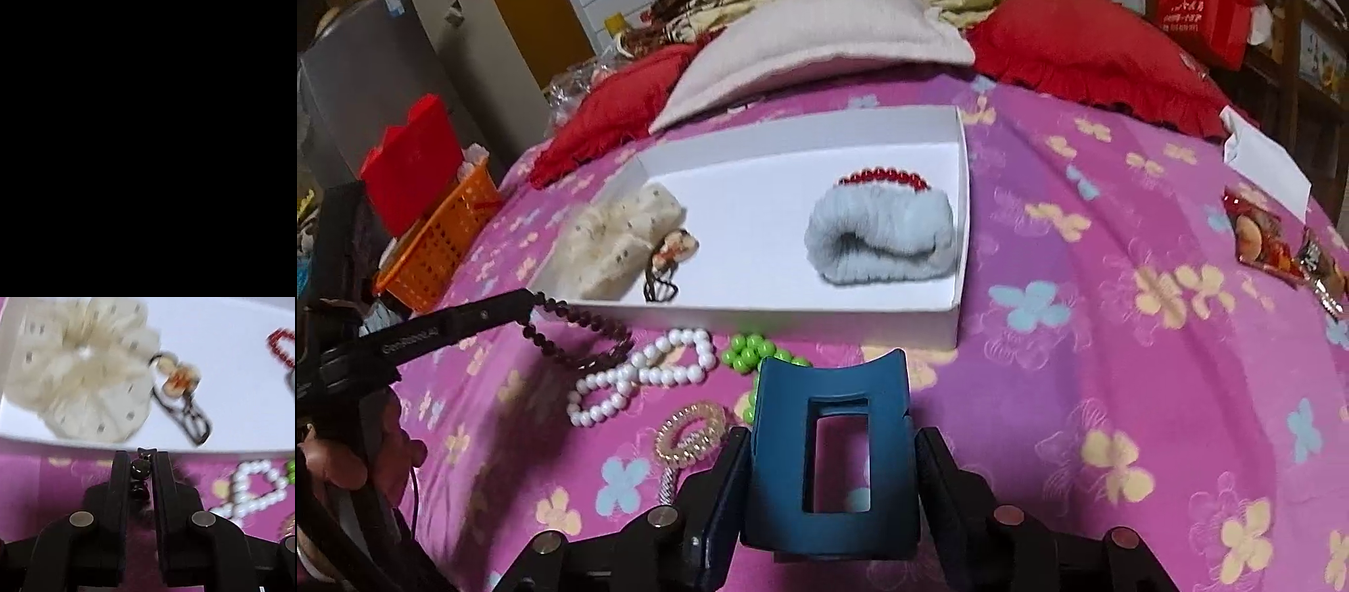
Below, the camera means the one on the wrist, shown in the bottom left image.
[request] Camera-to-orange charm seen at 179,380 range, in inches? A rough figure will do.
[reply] It's roughly 9 inches from the lens.
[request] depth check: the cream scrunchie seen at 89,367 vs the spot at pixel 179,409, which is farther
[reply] That would be the spot at pixel 179,409.
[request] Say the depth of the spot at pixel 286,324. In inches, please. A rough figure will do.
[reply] Roughly 12 inches.
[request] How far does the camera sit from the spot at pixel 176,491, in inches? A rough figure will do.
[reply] That's 4 inches.
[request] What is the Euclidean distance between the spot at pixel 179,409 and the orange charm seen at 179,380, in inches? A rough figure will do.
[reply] Around 1 inch, point to point.
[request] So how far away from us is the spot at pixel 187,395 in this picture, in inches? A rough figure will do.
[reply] Roughly 9 inches.
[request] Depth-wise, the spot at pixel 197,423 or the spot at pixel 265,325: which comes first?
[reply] The spot at pixel 197,423 is nearer the lens.
